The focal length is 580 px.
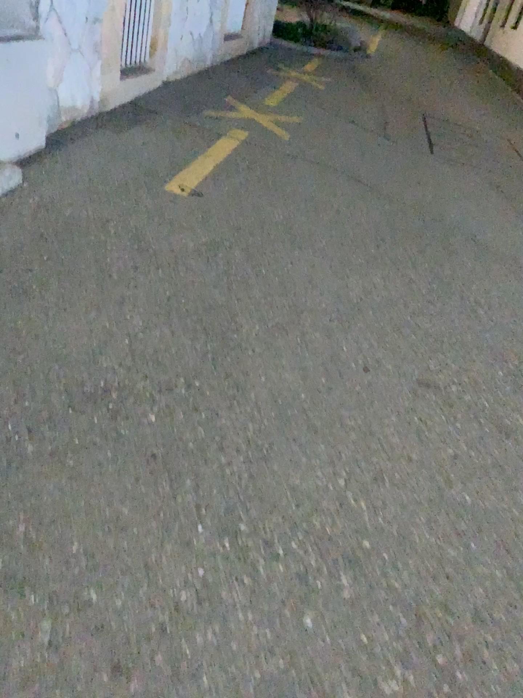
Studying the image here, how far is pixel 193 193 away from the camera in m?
3.49

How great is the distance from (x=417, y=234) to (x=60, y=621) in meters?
3.24

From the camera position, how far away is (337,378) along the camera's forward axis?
89.0 inches

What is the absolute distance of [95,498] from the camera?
155cm

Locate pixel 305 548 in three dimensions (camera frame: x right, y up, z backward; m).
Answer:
(0.12, -0.56, -1.58)

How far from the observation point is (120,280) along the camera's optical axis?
2479mm

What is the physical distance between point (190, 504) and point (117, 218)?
182 centimetres

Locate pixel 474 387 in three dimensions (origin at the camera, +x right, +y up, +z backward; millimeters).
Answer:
(902, -193, -2453)

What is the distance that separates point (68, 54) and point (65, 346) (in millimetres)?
2484

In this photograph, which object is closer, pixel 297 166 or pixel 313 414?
pixel 313 414

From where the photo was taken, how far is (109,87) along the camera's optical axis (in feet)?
14.5

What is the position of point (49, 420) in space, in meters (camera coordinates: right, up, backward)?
(-0.63, -0.23, -1.74)

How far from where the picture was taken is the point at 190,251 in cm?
287

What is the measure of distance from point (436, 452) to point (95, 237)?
1801mm

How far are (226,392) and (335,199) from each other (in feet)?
7.77

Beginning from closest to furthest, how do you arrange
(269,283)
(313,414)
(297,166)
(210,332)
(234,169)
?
(313,414)
(210,332)
(269,283)
(234,169)
(297,166)

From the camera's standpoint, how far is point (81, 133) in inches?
154

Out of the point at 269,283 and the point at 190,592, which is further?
the point at 269,283

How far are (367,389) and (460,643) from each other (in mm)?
985

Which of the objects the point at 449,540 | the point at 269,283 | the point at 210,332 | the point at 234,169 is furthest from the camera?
the point at 234,169

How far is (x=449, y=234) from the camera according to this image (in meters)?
3.99

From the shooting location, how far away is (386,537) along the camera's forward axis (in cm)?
168

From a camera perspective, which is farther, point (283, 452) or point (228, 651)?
point (283, 452)
